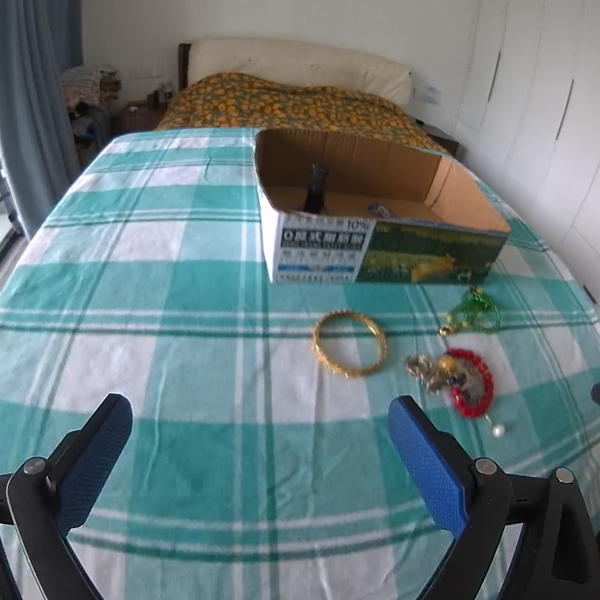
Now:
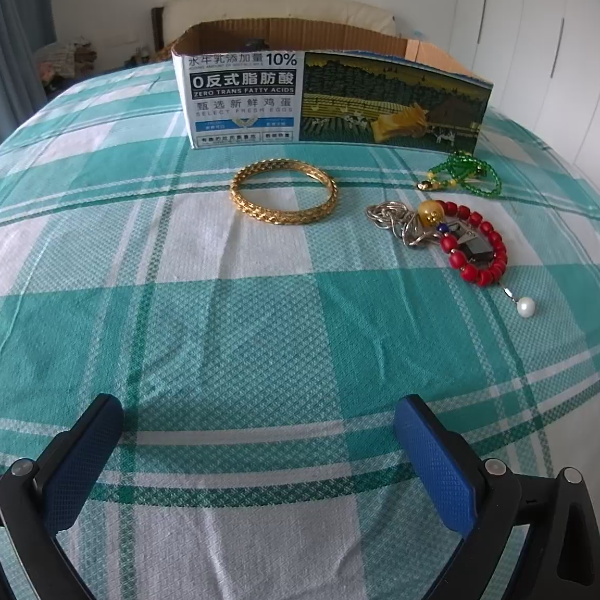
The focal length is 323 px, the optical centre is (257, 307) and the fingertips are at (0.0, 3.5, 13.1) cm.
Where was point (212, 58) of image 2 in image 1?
[303, 218]
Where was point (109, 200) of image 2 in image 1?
[212, 334]
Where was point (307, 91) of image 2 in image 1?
[370, 249]
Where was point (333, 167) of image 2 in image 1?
[381, 315]
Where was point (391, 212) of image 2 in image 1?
[421, 368]
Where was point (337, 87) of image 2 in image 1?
[393, 245]
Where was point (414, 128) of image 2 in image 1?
[442, 271]
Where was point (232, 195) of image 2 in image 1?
[315, 348]
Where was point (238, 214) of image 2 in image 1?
[320, 365]
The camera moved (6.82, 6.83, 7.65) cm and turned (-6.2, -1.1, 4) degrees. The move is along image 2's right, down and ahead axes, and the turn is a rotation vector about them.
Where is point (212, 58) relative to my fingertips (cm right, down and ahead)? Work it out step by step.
In image 1: (303, 218)
Lens distortion: too large to triangulate
Depth by eye ~ 17.1 cm
Right of the camera ~ -3.1 cm
Down from the camera ~ -17.1 cm
Offset = (right, down, depth) - fingertips = (-3.1, -17.1, 17.1) - (0.0, 3.5, 13.1) = (-3.1, -20.6, 4.0) cm
Would the fingertips close on that exact spot? no
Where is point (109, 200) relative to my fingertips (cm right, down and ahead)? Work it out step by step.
In image 1: (212, 334)
Lens distortion: too large to triangulate
Depth by eye ~ 19.3 cm
Right of the camera ~ -10.1 cm
Down from the camera ~ -7.2 cm
Offset = (right, down, depth) - fingertips = (-10.1, -7.2, 19.3) - (0.0, 3.5, 13.1) = (-10.1, -10.7, 6.2) cm
Would the fingertips close on that exact spot? no
